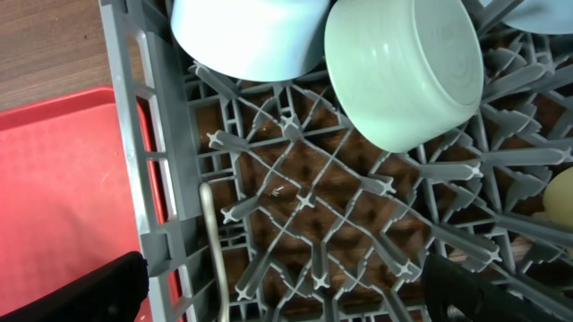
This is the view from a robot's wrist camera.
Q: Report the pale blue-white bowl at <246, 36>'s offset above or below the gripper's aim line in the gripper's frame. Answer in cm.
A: 6.7 cm up.
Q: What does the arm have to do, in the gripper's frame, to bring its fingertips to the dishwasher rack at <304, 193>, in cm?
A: 1.9 cm to the right, 7.1 cm down, 16.4 cm forward.
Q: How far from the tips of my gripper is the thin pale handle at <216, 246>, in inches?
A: 6.9 in.
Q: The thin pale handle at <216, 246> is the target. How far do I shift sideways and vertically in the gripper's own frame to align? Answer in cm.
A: 6.0 cm to the left, 10.4 cm down.
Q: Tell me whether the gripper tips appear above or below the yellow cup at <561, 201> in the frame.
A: Below.
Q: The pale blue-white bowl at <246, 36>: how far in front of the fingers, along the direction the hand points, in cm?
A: 12.5 cm.
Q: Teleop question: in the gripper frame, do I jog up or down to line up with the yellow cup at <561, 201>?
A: Down.
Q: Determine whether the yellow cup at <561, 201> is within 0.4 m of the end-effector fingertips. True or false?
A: True.
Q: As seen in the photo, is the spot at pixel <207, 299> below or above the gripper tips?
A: Below.
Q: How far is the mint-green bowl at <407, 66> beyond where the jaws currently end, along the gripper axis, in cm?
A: 9.0 cm.
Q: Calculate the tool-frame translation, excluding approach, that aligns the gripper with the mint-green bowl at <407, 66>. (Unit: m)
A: 0.066 m to the right, 0.053 m up.
